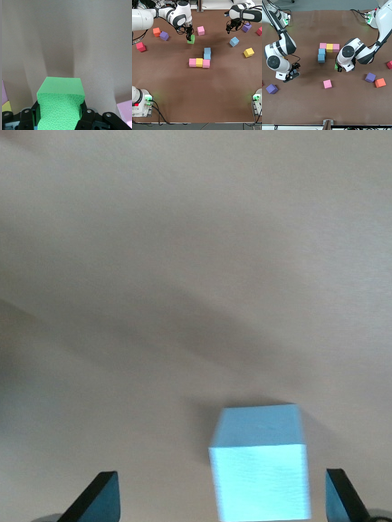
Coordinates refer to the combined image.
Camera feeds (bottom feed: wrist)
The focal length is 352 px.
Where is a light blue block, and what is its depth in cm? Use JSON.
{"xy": [259, 462], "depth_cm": 23.6}
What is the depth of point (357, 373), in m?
0.268
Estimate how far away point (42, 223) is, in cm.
25.4
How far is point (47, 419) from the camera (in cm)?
30.1
